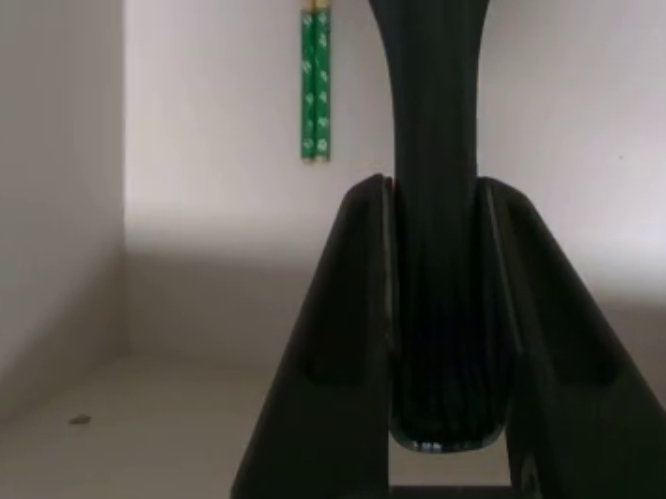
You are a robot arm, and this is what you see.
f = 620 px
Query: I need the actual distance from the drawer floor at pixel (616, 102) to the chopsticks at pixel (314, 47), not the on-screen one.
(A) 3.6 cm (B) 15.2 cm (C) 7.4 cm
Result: B
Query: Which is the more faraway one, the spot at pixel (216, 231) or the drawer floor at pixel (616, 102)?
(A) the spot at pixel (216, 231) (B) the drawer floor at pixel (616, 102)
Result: A
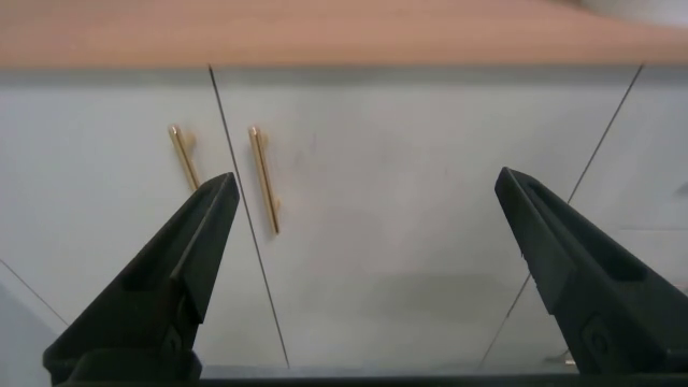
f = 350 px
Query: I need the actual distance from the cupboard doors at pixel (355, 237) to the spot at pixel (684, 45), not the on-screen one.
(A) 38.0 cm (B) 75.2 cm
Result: A
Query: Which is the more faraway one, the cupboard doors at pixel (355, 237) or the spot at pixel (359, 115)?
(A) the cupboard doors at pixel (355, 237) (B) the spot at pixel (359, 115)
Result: A
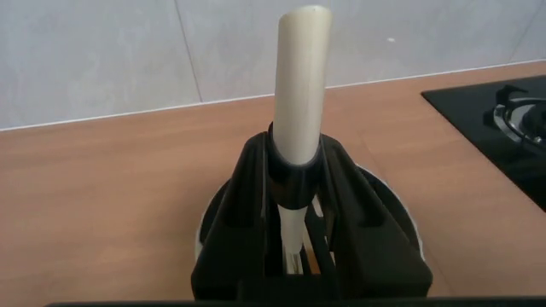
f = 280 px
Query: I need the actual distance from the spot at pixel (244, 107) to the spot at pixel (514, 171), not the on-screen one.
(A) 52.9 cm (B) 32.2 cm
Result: A
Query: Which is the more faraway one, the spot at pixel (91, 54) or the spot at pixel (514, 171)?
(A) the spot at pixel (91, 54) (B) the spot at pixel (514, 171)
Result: A
